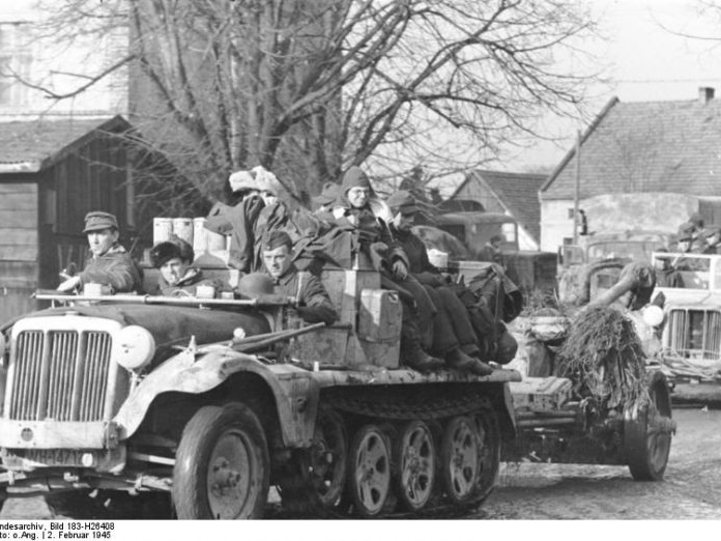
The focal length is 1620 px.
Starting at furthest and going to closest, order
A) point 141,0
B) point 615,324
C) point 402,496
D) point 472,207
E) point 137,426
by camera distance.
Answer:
point 472,207
point 141,0
point 615,324
point 402,496
point 137,426

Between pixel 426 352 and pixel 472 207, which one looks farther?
pixel 472 207

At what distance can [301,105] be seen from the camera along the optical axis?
66.9 ft

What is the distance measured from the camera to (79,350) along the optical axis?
9.09m

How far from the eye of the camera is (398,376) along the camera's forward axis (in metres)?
10.9

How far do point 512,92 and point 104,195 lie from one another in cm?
675

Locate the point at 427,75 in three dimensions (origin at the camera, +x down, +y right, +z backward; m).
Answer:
(-2.53, 0.87, -20.98)

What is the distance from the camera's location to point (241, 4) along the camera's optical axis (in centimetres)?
1987

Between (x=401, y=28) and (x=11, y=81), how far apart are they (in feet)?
23.7

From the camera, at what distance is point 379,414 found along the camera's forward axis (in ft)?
36.1

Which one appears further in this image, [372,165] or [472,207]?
[472,207]

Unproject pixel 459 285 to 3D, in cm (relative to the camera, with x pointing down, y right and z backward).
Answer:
(12, 76, -1248)

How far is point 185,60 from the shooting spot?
21.2 meters

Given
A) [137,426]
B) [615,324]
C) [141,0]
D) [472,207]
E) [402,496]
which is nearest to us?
[137,426]

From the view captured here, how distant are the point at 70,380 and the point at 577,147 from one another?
137ft

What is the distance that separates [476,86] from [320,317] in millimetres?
11284

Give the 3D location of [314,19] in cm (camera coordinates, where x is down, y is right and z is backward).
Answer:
(-314, -58, -2024)

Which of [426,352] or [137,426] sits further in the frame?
[426,352]

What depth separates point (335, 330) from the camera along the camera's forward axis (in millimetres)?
10649

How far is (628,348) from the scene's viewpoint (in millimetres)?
13911

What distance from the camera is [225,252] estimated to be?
36.9ft

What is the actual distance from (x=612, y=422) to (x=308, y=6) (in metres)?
8.26

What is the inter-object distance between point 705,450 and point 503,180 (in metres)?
46.7
